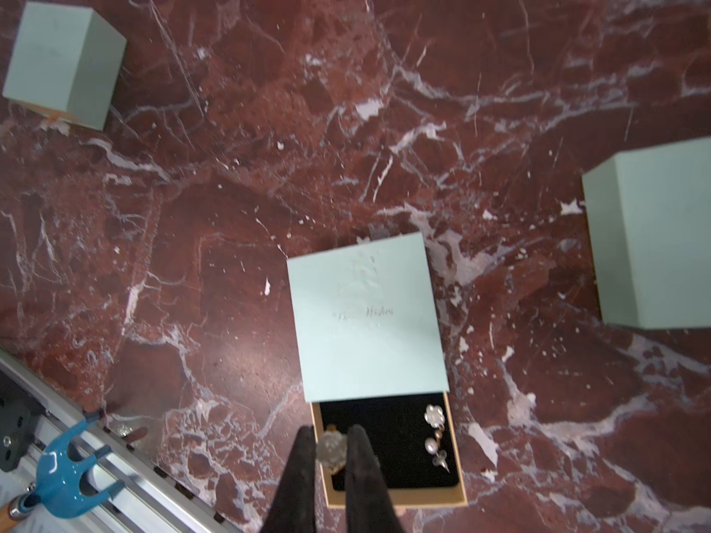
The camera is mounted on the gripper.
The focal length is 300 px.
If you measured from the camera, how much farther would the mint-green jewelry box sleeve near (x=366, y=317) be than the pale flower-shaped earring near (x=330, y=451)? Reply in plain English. by 11.0cm
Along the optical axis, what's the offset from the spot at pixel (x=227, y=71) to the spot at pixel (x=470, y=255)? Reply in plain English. Looks like -4.3cm.
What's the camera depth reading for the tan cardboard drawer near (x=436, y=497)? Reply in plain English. Roughly 19.6cm from the viewpoint.
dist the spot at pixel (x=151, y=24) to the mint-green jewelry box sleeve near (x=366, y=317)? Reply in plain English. About 34.7cm.
